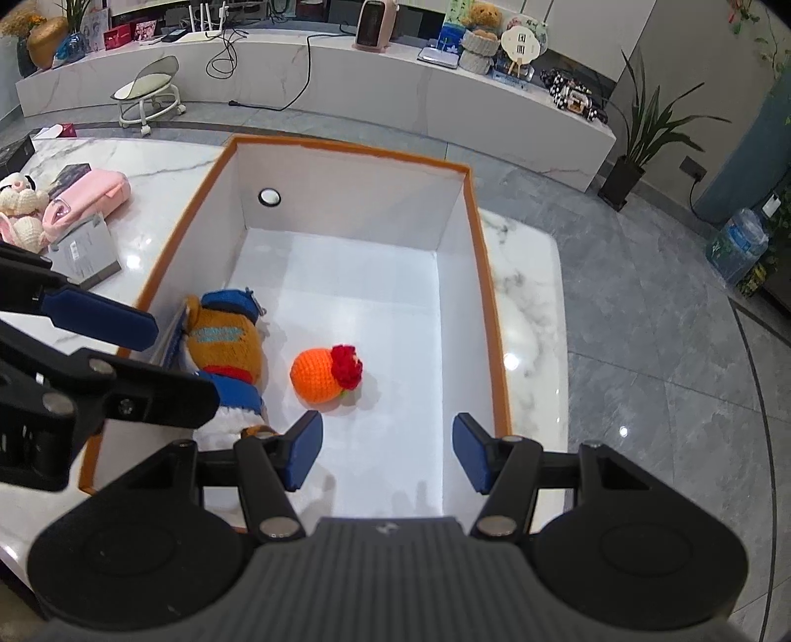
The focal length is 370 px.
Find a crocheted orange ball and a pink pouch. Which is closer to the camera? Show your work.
Crocheted orange ball: pixel (322, 373), depth ≈ 26.3 cm
Pink pouch: pixel (97, 192), depth ≈ 31.4 cm
Compare the depths: 26.3 < 31.4
Closer to the camera: crocheted orange ball
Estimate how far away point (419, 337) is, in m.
0.34
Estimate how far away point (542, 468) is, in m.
0.09
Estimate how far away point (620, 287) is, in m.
1.07
